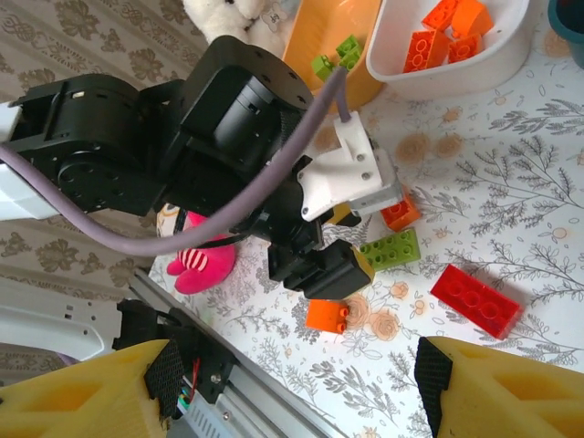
L/R offset from the gripper to the orange lego at pixel [327, 315]	3.5 centimeters right.
tool tip to the teal bin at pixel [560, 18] along axis	25.1 centimeters.
end effector tip to the red lego at pixel [491, 310] distance	24.4 centimeters.
depth at the orange lego at pixel [327, 315]	38.0 centimeters.
forward fingertip travel left to the green brick at pixel [396, 250]	24.7 centimeters.
lateral gap from the gripper to the green brick at pixel [396, 250]	10.5 centimeters right.
